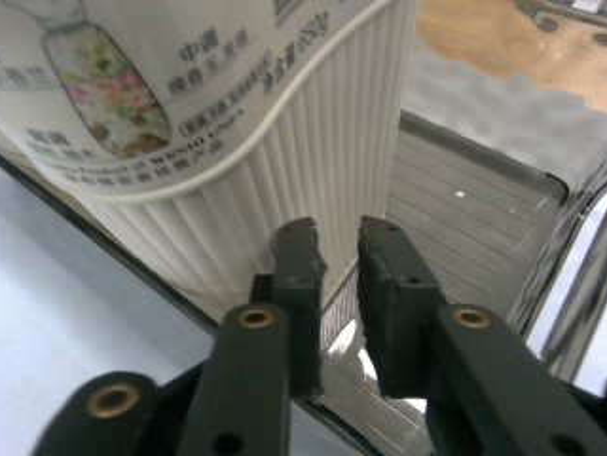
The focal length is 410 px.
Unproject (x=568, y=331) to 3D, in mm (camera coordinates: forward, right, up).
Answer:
(97, 63, -24)

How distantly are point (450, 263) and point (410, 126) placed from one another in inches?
3.04

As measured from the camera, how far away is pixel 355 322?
0.556 feet

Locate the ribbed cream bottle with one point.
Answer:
(213, 143)

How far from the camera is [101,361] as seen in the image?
172mm

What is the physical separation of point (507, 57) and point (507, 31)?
0.037ft

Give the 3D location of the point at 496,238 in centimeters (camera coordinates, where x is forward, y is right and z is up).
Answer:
(18.3, 8.5, -0.5)

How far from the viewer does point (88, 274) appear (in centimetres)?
19.1

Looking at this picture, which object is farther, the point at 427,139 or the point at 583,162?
the point at 427,139

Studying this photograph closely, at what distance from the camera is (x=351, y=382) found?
0.521 ft

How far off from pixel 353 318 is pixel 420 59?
12.1 cm

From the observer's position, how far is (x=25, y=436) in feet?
0.527

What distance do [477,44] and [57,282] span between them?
0.694 ft

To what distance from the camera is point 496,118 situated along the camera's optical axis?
0.189 metres

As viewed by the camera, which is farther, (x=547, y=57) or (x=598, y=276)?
(x=547, y=57)

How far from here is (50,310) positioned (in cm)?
18.5

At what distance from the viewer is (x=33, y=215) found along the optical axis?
0.689 ft

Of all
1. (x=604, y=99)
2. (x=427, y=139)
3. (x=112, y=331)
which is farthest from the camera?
(x=427, y=139)
